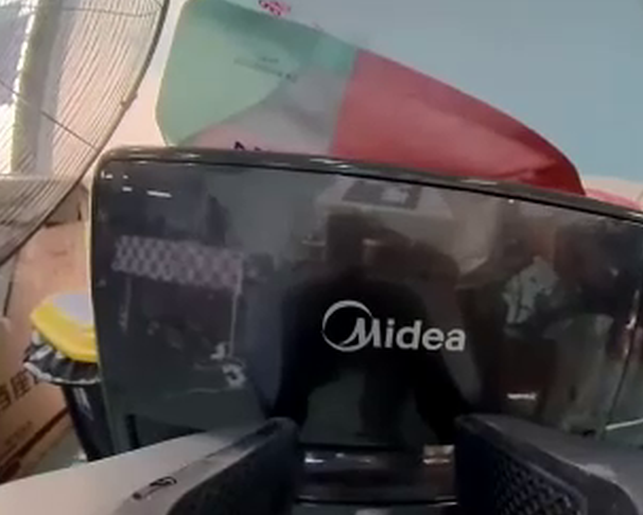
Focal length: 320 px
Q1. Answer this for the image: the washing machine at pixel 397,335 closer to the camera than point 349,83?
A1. yep

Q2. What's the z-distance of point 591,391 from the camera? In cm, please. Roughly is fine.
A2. 9

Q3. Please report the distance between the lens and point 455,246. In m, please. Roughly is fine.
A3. 0.08

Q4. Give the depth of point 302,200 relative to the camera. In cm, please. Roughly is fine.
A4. 8

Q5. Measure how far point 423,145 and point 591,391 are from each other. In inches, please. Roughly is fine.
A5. 4

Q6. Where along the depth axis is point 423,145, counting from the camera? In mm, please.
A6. 118

